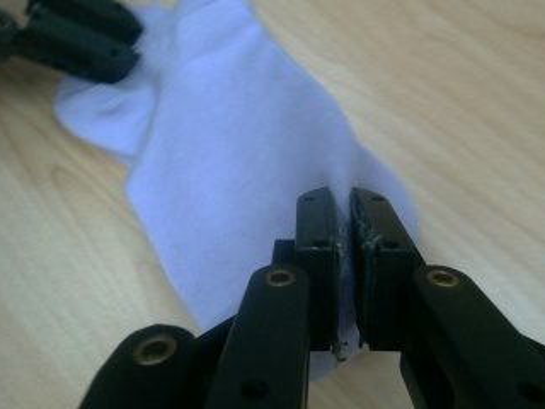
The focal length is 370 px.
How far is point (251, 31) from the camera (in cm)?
16.9
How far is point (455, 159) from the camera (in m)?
0.170
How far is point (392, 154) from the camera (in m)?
0.169
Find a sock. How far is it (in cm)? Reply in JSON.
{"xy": [227, 130], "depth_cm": 14.9}
